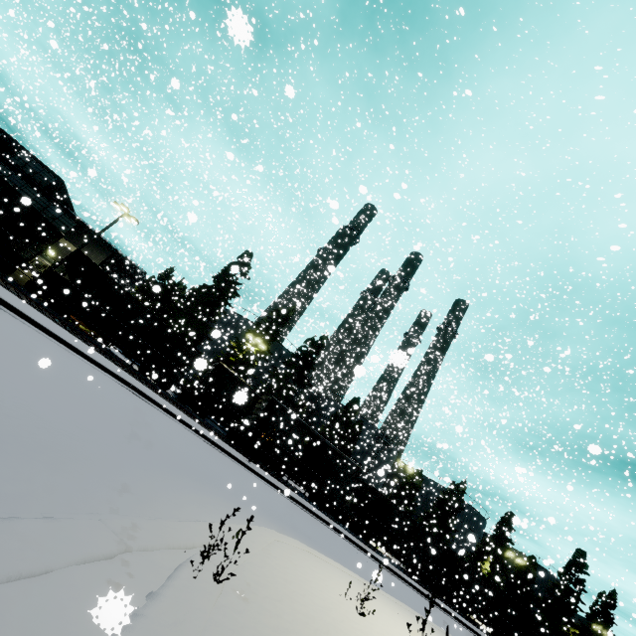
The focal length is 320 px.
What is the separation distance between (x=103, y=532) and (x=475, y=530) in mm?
66592

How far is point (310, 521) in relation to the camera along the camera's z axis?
16.5 meters

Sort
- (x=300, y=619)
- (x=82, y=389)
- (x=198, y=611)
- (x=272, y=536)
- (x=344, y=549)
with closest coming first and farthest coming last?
(x=198, y=611) → (x=300, y=619) → (x=272, y=536) → (x=82, y=389) → (x=344, y=549)

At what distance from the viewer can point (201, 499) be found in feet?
19.2

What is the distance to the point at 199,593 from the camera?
216 centimetres

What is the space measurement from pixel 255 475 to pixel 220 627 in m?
18.3

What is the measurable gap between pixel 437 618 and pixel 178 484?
663 inches

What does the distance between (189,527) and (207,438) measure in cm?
1559

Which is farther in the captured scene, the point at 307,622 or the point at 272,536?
the point at 272,536

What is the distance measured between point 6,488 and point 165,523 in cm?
120

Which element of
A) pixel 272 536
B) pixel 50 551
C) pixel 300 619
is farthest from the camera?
pixel 272 536

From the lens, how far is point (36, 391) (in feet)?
16.3

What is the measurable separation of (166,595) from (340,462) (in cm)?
2906

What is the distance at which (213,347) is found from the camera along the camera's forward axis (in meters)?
41.8

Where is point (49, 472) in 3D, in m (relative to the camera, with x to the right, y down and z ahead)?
(-2.51, 1.44, 2.97)

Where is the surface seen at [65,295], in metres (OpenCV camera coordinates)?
(-17.48, -1.55, 21.98)

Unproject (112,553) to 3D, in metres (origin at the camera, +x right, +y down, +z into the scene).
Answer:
(-1.25, 1.43, 1.93)

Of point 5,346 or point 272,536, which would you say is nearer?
point 272,536

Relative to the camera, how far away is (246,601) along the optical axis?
262 centimetres

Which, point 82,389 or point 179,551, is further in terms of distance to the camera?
point 82,389

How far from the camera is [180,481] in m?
6.00

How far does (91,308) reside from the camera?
23.0 metres

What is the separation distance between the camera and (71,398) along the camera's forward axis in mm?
6008
